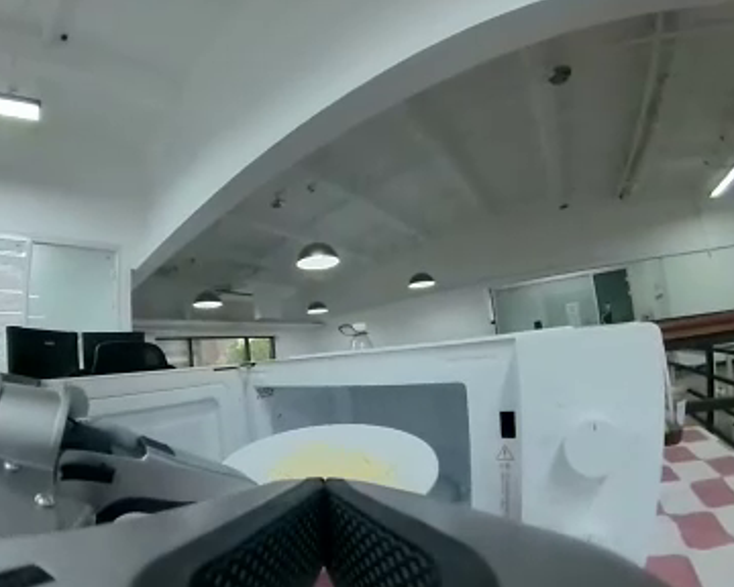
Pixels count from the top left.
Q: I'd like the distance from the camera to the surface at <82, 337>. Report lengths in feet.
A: 3.9
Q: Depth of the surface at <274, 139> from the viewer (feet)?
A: 5.1
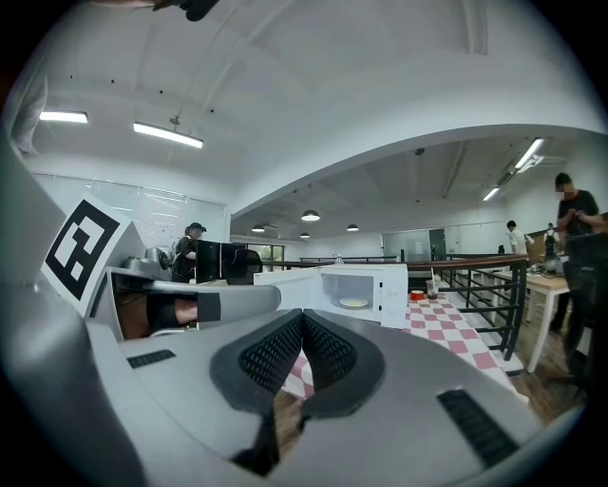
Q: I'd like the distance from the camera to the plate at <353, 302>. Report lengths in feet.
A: 2.3
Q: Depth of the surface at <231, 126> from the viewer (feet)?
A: 7.5
